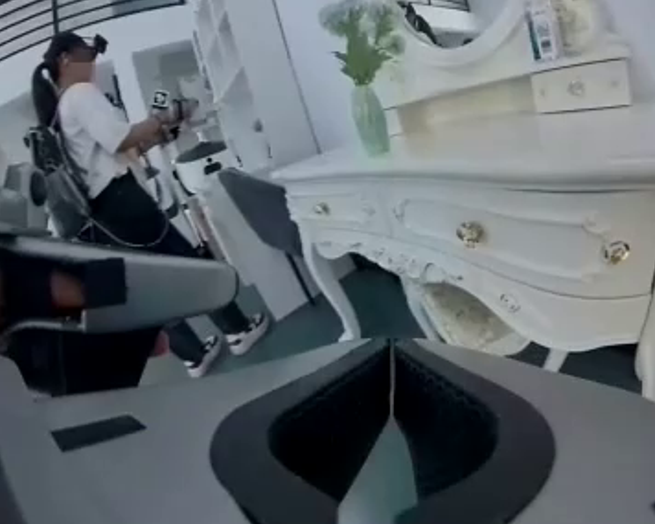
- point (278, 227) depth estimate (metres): 1.078
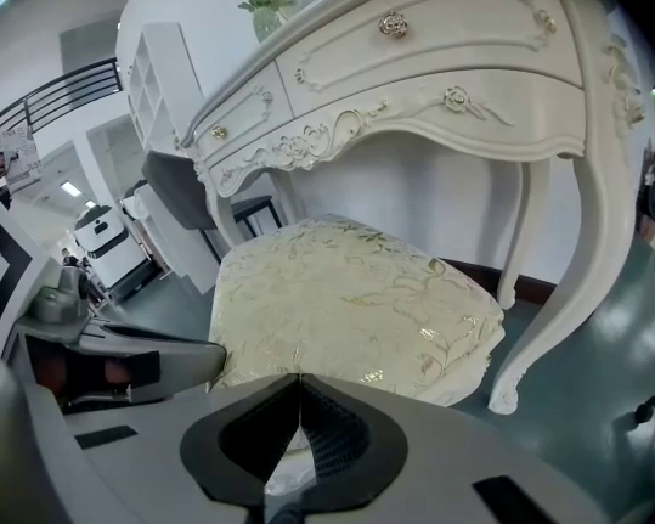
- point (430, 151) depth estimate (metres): 0.520
